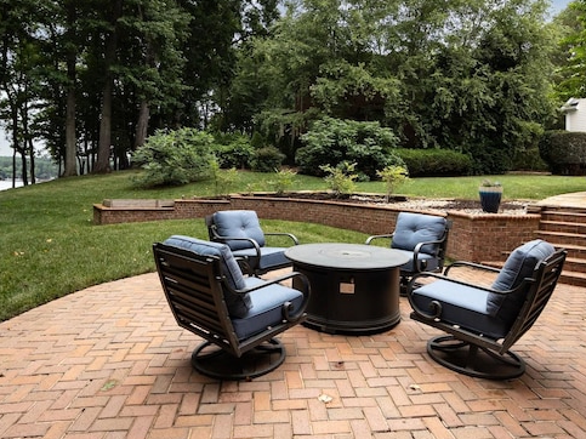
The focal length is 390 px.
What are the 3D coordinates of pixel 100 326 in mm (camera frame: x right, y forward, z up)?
(-1732, 3826, -960)

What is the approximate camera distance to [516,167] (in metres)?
17.7

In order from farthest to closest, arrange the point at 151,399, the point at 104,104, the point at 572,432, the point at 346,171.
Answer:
the point at 104,104
the point at 346,171
the point at 151,399
the point at 572,432

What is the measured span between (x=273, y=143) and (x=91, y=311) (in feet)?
44.6

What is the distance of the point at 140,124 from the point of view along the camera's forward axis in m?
18.4

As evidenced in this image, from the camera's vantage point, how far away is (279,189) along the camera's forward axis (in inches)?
389

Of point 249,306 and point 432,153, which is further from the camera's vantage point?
point 432,153

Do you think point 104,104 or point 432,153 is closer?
point 432,153

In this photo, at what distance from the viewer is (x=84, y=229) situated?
8.16 metres

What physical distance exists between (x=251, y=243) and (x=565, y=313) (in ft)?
11.8

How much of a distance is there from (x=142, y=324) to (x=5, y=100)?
2437 centimetres

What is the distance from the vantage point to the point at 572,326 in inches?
145

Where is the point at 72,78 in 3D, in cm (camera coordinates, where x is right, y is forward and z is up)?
(-980, 1820, 638)

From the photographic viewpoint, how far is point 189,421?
7.91 feet

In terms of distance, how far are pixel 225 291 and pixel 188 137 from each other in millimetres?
11825

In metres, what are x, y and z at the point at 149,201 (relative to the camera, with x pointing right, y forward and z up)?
(-3.43, 9.90, 0.46)

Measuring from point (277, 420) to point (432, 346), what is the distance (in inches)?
59.7

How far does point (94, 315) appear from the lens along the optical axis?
4.10 metres

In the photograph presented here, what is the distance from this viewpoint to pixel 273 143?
1708cm

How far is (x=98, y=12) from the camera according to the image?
16.9m

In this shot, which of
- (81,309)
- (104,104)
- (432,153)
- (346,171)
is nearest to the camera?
(81,309)

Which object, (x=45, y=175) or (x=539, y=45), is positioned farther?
(x=45, y=175)

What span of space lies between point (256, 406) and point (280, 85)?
54.3 feet
